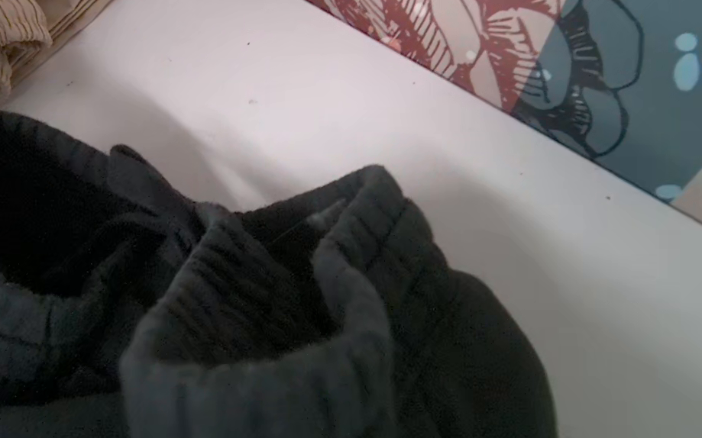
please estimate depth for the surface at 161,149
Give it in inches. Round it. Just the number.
11
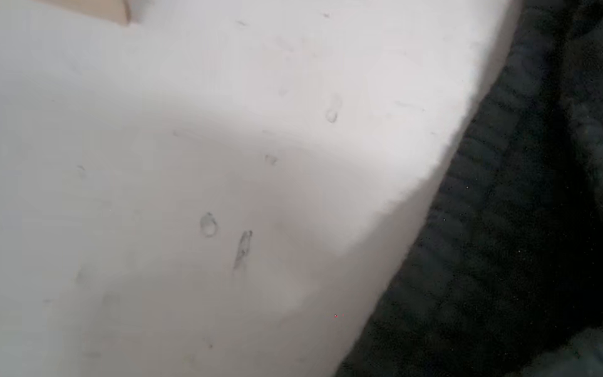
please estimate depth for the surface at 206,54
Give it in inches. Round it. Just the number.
5
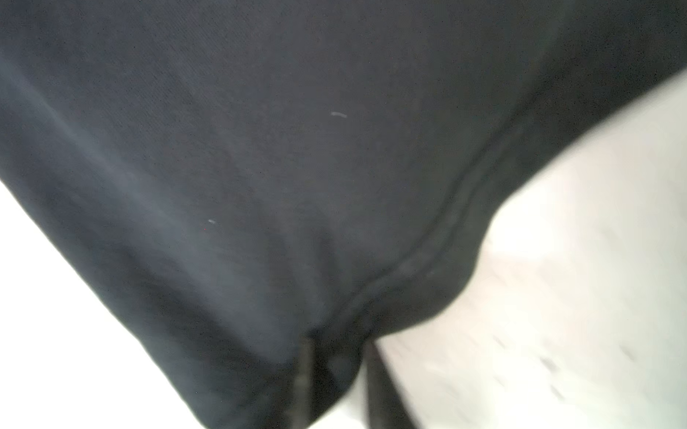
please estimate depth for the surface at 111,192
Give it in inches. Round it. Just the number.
4
